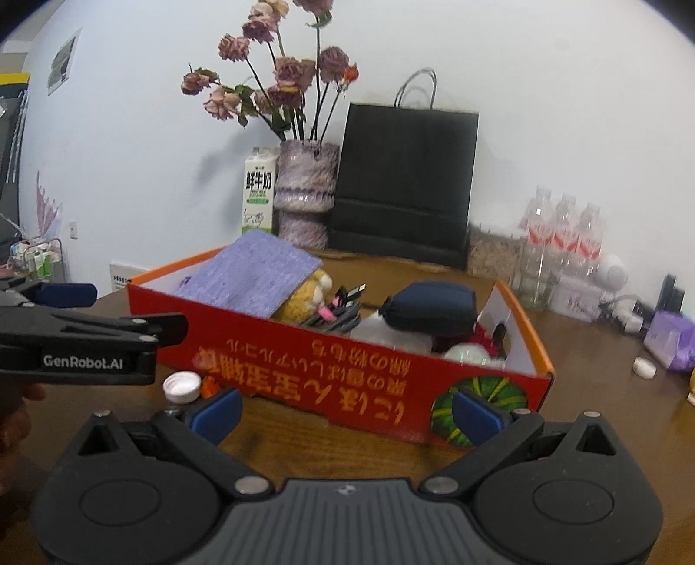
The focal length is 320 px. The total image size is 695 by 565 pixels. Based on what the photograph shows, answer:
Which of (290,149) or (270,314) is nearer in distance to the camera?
(270,314)

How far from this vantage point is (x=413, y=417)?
19.3 centimetres

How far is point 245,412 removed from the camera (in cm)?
21.7

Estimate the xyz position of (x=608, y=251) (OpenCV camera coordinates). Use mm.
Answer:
(584, -140, 544)

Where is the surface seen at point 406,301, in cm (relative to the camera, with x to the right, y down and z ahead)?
(4.2, -0.9, 23.1)

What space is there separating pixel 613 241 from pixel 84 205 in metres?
1.873

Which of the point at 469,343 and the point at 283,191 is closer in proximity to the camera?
the point at 469,343

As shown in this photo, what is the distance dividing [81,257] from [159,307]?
57.90 inches

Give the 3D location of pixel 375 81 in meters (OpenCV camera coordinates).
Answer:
(0.061, -0.520, 0.586)

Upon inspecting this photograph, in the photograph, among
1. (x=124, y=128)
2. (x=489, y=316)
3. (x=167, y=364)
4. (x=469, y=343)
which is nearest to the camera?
(x=469, y=343)

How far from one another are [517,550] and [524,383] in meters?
0.149

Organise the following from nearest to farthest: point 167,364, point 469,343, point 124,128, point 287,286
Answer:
point 469,343
point 167,364
point 287,286
point 124,128

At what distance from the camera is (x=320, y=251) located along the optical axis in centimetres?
41.6

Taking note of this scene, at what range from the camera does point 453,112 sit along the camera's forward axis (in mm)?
472

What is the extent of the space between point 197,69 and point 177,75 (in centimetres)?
37.2

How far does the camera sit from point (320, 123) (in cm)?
62.4

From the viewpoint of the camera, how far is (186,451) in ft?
0.213

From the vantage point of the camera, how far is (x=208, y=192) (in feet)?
2.661

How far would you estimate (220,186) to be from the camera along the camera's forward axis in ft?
2.606

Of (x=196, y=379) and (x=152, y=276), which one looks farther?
(x=152, y=276)

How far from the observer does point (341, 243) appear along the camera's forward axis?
62.2cm

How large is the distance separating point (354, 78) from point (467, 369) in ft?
1.582

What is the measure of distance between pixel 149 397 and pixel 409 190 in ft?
1.701
